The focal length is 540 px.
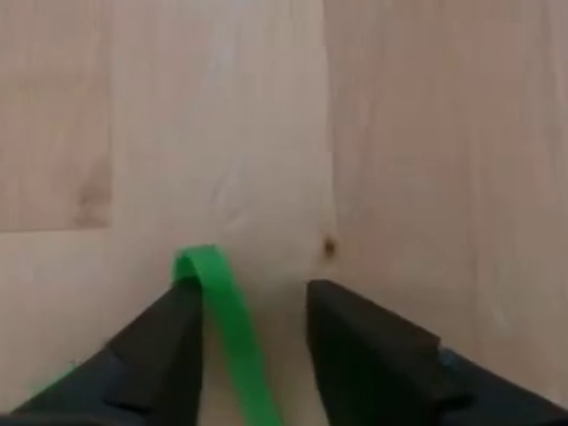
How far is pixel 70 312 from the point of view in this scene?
10.7cm

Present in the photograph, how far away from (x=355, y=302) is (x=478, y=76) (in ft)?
0.186

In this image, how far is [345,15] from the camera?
0.117m

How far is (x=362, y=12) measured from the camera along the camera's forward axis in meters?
0.117

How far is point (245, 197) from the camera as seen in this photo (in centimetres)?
11.2

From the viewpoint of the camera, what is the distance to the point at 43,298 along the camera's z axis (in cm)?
10.7

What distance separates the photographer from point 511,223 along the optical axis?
115mm

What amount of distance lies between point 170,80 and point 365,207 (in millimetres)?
49

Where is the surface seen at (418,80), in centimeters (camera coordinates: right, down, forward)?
(2.8, -2.8, 11.6)

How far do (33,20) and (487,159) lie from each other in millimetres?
102

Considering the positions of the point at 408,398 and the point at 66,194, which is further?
the point at 66,194

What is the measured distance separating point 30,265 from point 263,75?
64mm

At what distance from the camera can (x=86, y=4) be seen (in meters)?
0.113

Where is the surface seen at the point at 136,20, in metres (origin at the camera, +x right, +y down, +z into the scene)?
(-0.032, -0.042, 0.114)

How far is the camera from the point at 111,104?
11.2 centimetres

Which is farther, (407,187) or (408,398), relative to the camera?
(407,187)

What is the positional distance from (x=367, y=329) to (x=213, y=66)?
64 millimetres

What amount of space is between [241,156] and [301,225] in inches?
0.75

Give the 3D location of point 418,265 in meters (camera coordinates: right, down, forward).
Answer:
(0.027, 0.011, 0.113)

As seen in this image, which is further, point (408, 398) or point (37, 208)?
point (37, 208)

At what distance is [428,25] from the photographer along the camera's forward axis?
0.118m
